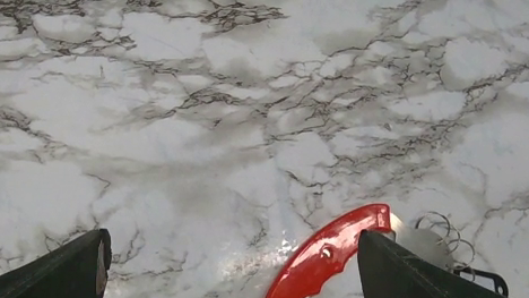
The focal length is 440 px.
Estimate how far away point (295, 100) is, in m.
0.33
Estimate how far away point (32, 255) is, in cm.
25.0
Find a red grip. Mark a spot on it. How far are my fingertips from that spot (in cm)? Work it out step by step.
Where the fingertips would meet: pixel (232, 242), depth: about 14.9 cm
Red grip: pixel (322, 257), depth: about 28.6 cm
Forward = object depth - fingertip depth = 28.6 - 14.9 = 13.7 cm
Right of the fingertips: about 5.2 cm
Down from the fingertips: about 2.7 cm
Straight-line distance = sqrt(forward^2 + right^2 + down^2) = sqrt(13.7^2 + 5.2^2 + 2.7^2) = 14.9 cm
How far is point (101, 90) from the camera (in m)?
0.29
